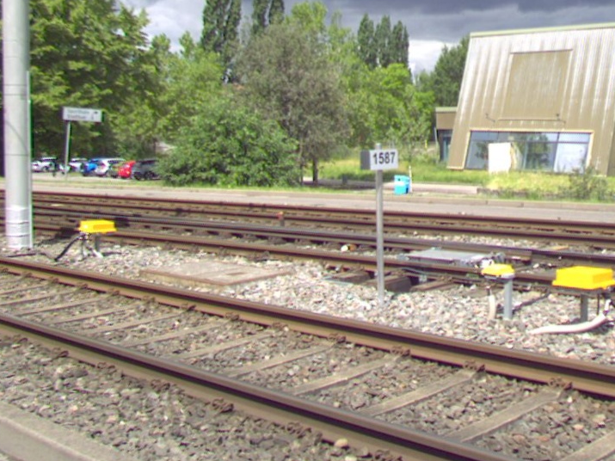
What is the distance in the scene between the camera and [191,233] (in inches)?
572

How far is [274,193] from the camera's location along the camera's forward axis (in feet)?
84.9

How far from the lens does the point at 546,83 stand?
57.1m

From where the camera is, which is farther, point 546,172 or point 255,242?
point 546,172

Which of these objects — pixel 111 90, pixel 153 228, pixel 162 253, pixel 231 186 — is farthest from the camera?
pixel 111 90

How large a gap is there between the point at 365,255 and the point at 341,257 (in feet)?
3.75

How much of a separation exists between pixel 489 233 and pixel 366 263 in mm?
3276

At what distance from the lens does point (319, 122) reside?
35.4 metres

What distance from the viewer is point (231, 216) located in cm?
1655

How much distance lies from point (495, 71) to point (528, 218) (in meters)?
46.1

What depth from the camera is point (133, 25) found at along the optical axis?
149ft

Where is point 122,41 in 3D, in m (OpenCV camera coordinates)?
(-9.58, -9.67, 45.76)

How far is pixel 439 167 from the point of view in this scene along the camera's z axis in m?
63.0

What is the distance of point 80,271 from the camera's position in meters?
10.9

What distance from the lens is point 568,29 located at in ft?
186

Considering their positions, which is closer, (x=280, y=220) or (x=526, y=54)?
(x=280, y=220)

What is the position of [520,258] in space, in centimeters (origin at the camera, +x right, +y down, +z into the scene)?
(247, 32, 977)

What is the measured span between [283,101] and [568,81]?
27544mm

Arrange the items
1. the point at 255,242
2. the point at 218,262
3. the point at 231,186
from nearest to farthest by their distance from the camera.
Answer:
the point at 218,262 < the point at 255,242 < the point at 231,186

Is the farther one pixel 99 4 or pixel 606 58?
pixel 606 58

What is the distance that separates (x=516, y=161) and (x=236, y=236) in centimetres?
4774

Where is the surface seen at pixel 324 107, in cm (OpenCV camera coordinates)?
(78, -511, 3637)

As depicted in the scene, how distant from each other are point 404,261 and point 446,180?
47.5 metres
